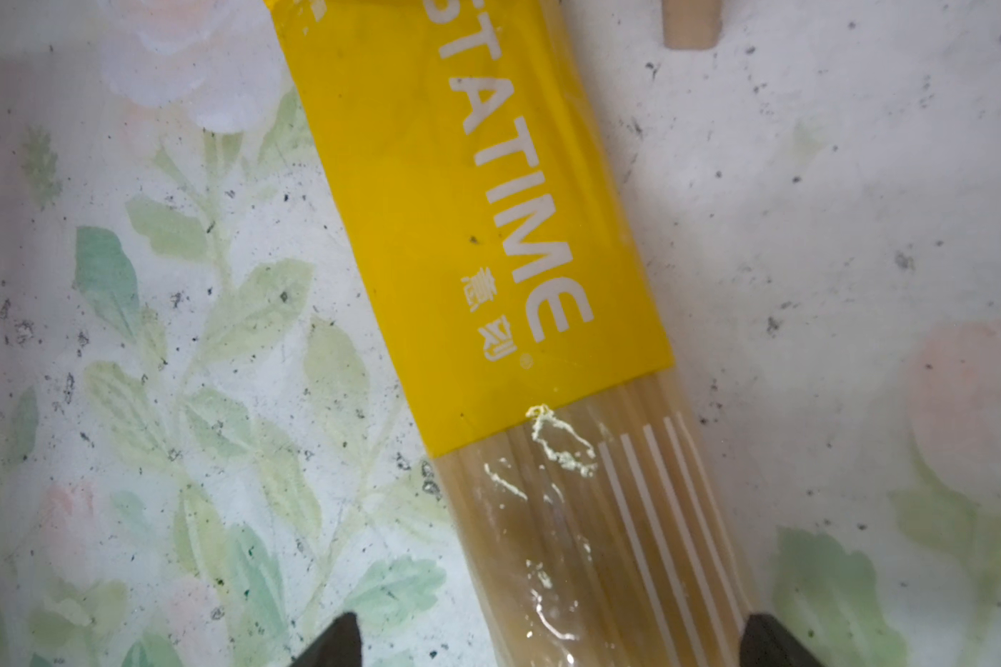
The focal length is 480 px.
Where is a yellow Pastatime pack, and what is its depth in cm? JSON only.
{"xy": [411, 6], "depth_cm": 13.0}
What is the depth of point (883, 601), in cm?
12.8
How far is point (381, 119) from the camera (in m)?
0.131
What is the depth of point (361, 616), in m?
0.171
